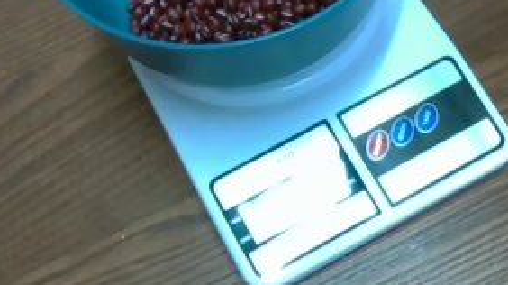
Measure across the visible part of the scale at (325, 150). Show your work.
True size: about 15.2 cm
Opposite edges: (192, 183), (454, 45)
Size in pixels = sqrt((454 - 192)^2 + (183 - 45)^2) = 296 px
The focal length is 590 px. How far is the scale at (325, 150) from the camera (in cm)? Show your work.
Depth = focal length * true size / size in pixels = 590 * 15.2 / 296 = 30.3 cm
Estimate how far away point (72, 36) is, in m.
0.35
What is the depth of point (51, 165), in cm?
32.4
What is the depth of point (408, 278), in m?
0.29
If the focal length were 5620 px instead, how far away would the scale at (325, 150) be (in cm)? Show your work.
Depth = focal length * true size / size in pixels = 5620 * 15.2 / 296 = 288.6 cm
